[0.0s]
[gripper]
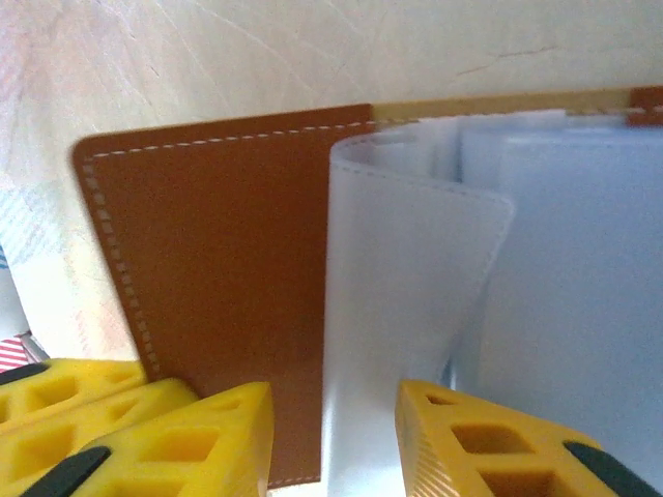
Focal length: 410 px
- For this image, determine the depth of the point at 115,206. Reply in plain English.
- The camera sees the point at 115,206 at a depth of 3.1 inches.
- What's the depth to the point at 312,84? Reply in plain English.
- The point at 312,84 sits 3.9 inches from the camera.
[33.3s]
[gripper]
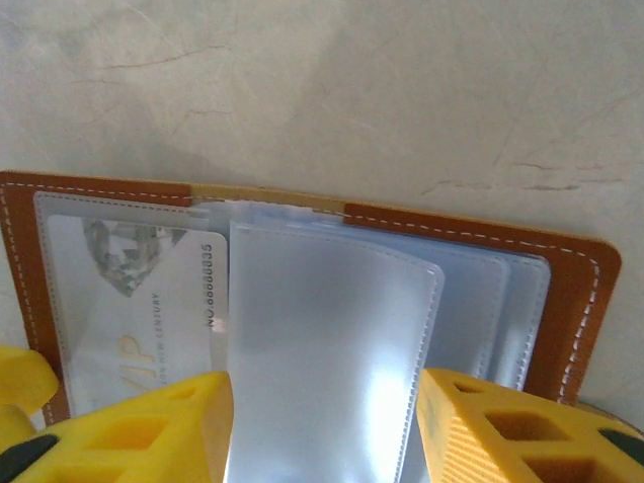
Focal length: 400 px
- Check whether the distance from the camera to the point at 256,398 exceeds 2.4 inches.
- Yes
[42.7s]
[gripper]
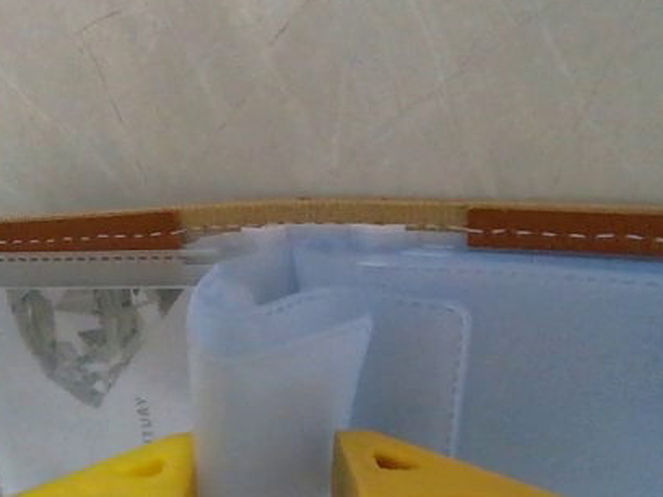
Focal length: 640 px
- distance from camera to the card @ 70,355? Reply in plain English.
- The picture puts the card @ 70,355 at a depth of 4.4 inches.
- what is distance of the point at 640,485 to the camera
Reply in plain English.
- From the viewpoint of this photo, the point at 640,485 is 3.8 inches away.
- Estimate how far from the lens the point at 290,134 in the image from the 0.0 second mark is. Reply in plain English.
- The depth of the point at 290,134 in the image from the 0.0 second mark is 3.2 inches.
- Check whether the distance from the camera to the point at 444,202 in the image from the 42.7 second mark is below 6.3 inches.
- Yes
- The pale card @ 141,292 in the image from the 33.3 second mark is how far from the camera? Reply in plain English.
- From where the picture was taken, the pale card @ 141,292 in the image from the 33.3 second mark is about 4.5 inches away.
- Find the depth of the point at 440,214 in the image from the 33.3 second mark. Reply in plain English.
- The distance between the camera and the point at 440,214 in the image from the 33.3 second mark comes out to 3.6 inches.
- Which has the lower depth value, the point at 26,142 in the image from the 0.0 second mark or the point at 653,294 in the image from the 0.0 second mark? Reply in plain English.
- Of the point at 26,142 in the image from the 0.0 second mark and the point at 653,294 in the image from the 0.0 second mark, the camera is closer to the point at 653,294 in the image from the 0.0 second mark.
